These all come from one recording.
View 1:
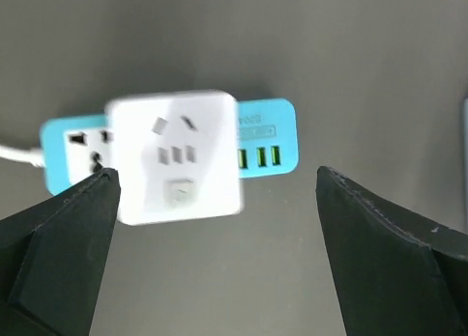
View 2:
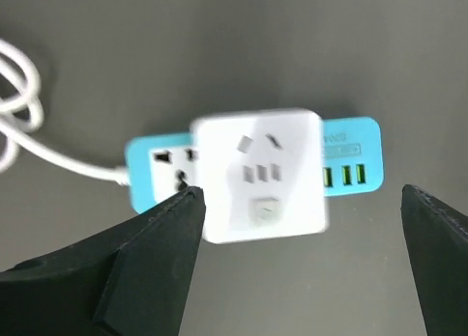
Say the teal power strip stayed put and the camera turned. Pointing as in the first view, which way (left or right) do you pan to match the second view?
left
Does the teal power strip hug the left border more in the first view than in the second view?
yes
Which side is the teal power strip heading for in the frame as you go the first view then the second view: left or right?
right
